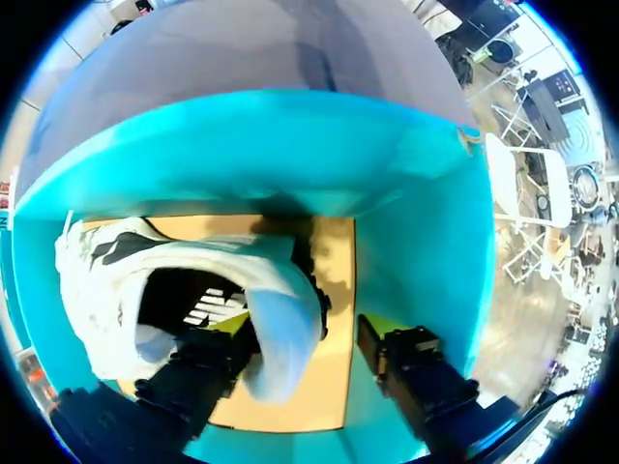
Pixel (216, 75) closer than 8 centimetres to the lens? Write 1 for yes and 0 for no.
0
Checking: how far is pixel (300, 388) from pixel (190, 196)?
20.9 centimetres
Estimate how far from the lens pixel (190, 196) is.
10.7 centimetres
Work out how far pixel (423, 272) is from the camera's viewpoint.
8.5 centimetres
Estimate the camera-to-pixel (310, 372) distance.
17.7 centimetres
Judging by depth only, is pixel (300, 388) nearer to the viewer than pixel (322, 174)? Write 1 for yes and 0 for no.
0
